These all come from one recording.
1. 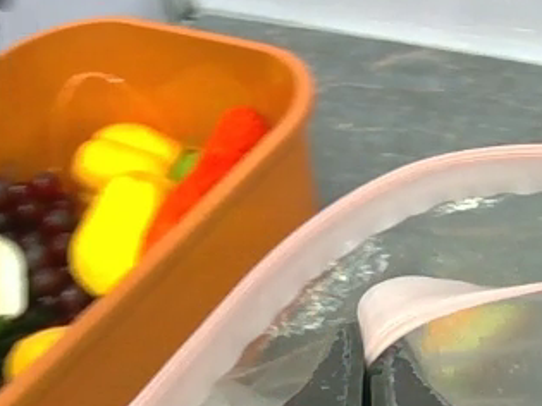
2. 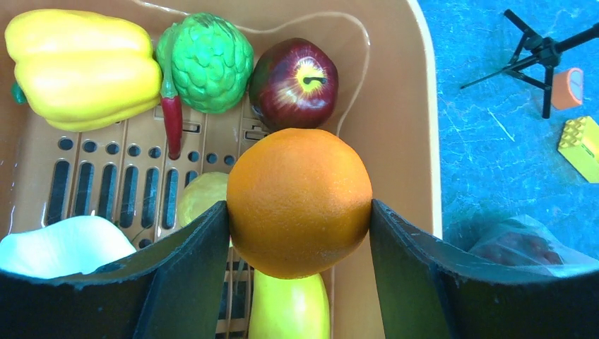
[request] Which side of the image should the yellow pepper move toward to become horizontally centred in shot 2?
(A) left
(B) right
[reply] (B) right
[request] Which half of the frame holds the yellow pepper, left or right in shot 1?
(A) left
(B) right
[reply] (A) left
